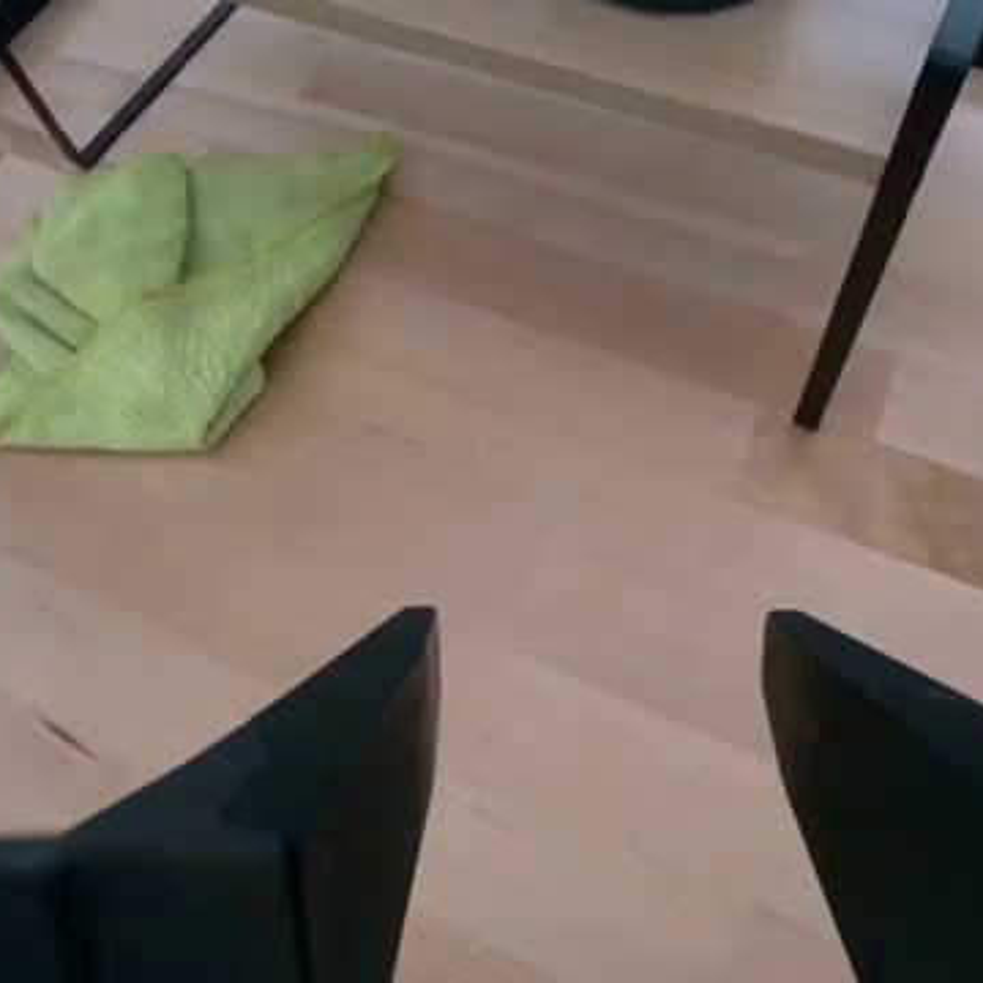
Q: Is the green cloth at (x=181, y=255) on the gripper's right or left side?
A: Left.
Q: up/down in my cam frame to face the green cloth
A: Up.
